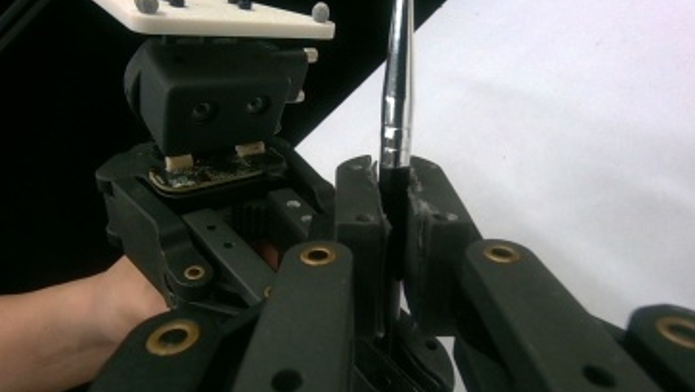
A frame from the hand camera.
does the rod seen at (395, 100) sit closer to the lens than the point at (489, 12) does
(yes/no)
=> Yes
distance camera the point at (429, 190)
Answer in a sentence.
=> The z-distance from the camera to the point at (429, 190) is 9.5 centimeters.
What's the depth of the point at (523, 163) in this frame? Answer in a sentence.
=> In this image, the depth of the point at (523, 163) is roughly 24.3 centimeters.
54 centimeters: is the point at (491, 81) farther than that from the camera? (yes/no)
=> No
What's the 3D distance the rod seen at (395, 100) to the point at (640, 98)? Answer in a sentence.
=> The Euclidean distance from the rod seen at (395, 100) to the point at (640, 98) measures 19.1 centimeters.
